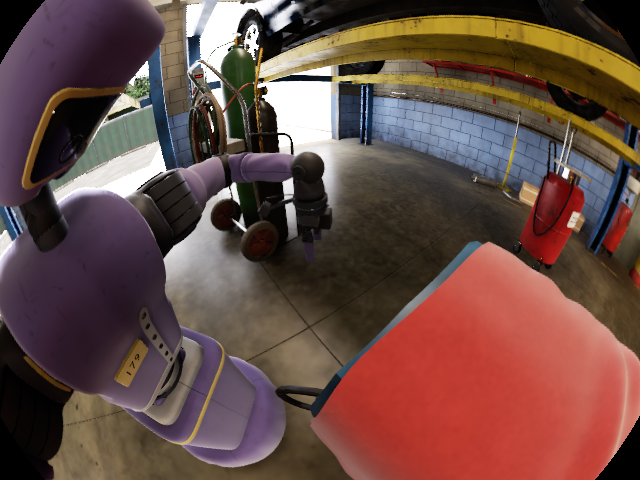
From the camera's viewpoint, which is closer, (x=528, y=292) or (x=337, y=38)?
(x=528, y=292)

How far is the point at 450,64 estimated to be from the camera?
2271 mm

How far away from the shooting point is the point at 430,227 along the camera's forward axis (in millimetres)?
1643

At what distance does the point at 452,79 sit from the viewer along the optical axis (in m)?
1.560

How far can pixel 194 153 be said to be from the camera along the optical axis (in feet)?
3.817

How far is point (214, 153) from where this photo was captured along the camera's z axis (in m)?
0.903

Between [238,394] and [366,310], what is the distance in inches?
29.75

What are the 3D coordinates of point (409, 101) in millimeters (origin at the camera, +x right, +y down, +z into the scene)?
(1763, -2728, 3490)

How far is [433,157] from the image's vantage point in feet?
11.621

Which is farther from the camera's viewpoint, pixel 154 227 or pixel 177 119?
pixel 177 119

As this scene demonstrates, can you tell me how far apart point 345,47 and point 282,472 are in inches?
85.27

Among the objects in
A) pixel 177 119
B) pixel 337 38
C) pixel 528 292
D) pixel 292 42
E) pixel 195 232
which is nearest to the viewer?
pixel 528 292

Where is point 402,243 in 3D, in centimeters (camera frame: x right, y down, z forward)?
(58.4, 2.5, 148.3)

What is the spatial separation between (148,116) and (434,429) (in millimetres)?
15538

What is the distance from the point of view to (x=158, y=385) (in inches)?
9.55

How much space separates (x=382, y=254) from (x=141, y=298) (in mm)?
1363

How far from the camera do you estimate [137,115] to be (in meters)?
8.371

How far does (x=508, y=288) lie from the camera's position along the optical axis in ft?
0.517

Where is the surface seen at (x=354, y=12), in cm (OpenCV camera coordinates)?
(27.7, -182.5, 106.9)

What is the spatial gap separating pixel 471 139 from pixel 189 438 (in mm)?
4365

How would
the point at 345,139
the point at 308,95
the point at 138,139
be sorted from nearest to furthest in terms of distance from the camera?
1. the point at 345,139
2. the point at 308,95
3. the point at 138,139

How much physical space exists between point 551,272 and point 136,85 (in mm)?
19668

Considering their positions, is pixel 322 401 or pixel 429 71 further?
pixel 429 71
